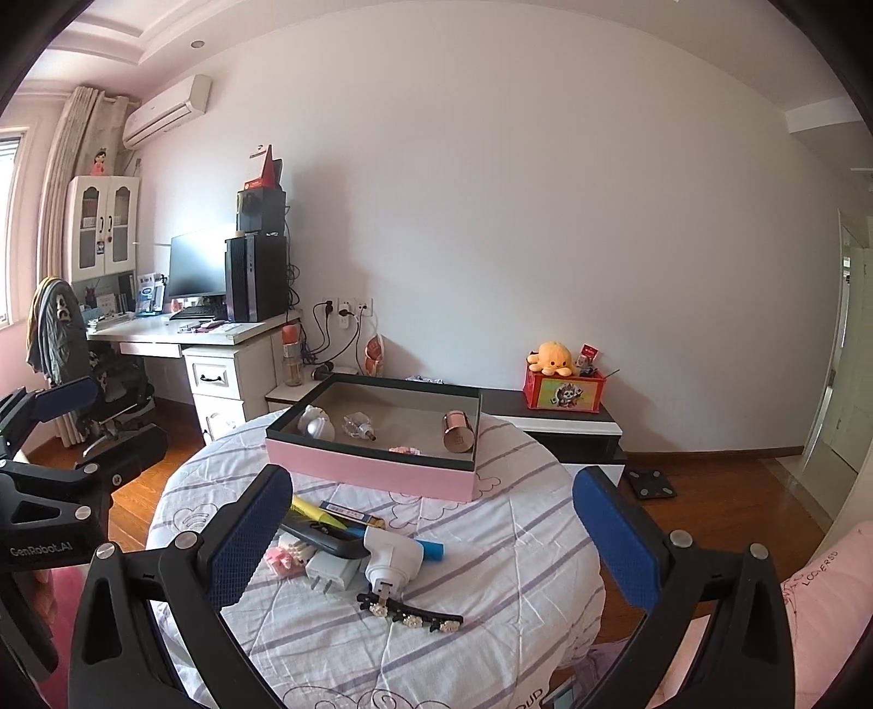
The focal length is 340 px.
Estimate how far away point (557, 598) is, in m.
0.24
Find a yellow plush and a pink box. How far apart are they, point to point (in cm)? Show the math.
Yellow plush: pixel (552, 358), depth ≈ 130.5 cm
Pink box: pixel (407, 412), depth ≈ 60.4 cm
Gap in the image plane ≈ 55.5 cm
Depth gap = 130.5 - 60.4 = 70.1 cm
Distance = sqrt(gap in the image plane^2 + depth gap^2) = sqrt(55.5^2 + 70.1^2) = 89.4 cm
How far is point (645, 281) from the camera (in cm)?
132.5
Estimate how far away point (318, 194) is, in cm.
138.5
